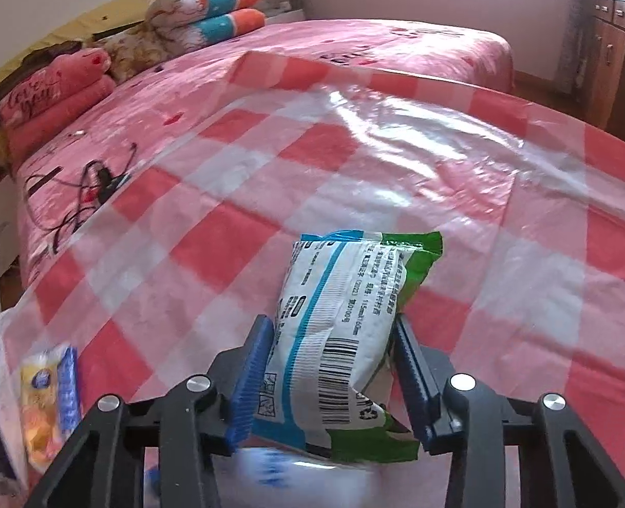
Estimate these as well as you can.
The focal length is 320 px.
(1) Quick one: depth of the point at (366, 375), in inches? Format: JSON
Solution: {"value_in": 3.7}
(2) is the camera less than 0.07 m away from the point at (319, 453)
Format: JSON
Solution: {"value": false}
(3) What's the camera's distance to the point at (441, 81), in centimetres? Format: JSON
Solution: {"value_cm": 25.7}
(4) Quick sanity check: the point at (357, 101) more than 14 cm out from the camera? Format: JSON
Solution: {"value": true}
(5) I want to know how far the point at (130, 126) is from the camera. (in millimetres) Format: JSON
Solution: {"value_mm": 734}
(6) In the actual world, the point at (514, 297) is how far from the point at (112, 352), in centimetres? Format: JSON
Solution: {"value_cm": 21.4}
